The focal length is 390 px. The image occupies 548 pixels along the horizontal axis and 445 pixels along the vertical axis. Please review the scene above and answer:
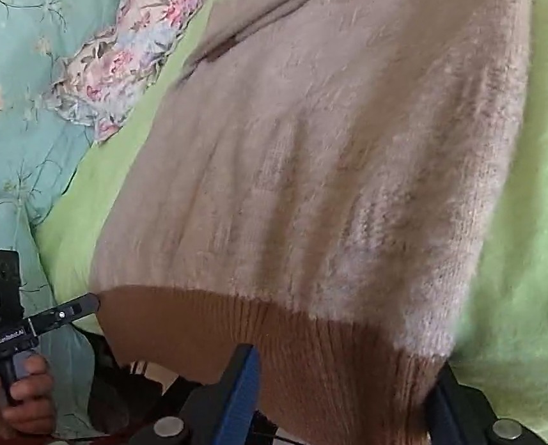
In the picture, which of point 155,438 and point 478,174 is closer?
point 155,438

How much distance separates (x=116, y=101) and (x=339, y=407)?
2.631ft

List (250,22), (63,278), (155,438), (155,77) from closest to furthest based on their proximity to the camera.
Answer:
(155,438)
(250,22)
(63,278)
(155,77)

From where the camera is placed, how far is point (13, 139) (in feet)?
2.251

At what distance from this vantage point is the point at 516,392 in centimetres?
8.9

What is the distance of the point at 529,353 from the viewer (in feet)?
0.283

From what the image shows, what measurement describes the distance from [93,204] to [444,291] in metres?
0.620

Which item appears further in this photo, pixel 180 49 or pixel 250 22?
pixel 180 49

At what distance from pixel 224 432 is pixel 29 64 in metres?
0.857

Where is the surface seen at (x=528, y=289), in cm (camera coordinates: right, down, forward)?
(6.7, 1.7, 8.7)

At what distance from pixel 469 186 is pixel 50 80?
2.843ft

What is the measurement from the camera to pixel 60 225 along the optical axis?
688 mm

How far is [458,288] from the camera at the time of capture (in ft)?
0.308

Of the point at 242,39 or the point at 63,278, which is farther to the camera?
the point at 63,278

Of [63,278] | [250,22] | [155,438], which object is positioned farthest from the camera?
[63,278]

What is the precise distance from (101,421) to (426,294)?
71.5cm

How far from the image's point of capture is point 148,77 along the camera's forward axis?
75.8 centimetres

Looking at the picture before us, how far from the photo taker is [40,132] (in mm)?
720

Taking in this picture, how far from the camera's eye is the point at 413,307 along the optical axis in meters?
0.100

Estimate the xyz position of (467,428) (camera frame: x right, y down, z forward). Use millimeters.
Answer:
(42, 46, 70)

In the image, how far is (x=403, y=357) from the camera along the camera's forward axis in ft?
0.320

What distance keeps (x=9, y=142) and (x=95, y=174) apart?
0.815 ft

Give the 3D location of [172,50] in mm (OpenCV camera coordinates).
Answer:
(-216, -353, 737)
